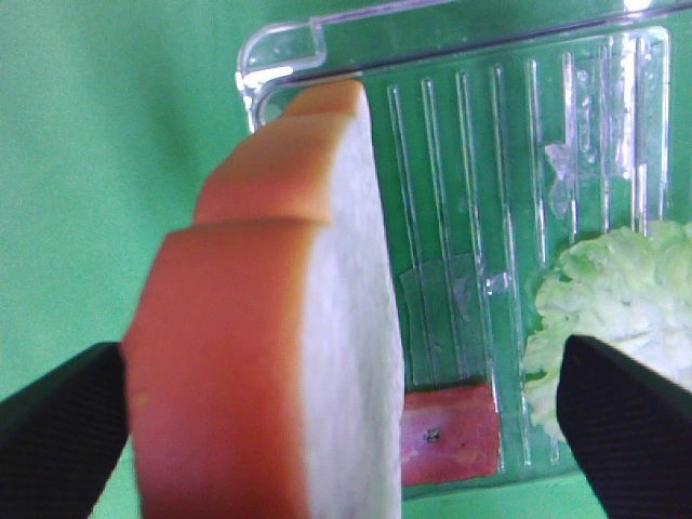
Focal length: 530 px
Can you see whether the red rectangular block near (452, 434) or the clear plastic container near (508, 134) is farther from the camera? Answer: the red rectangular block
